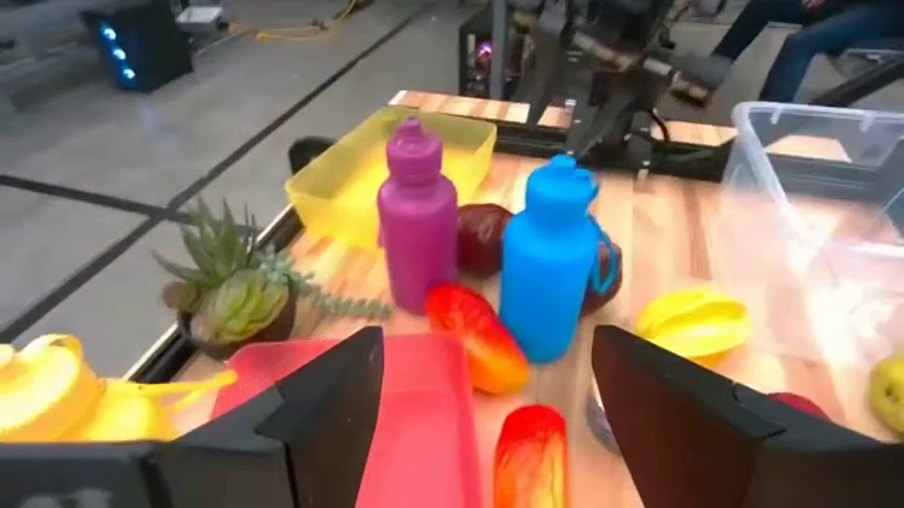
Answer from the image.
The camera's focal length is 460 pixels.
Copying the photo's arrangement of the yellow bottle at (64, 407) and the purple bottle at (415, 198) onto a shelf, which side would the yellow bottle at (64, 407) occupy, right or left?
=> Left.
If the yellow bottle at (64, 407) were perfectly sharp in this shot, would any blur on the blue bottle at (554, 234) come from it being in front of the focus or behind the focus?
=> Behind the focus.
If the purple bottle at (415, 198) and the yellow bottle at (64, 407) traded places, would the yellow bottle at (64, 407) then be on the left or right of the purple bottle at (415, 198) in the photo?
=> Right.
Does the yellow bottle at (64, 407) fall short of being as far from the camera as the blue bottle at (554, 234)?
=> Yes.
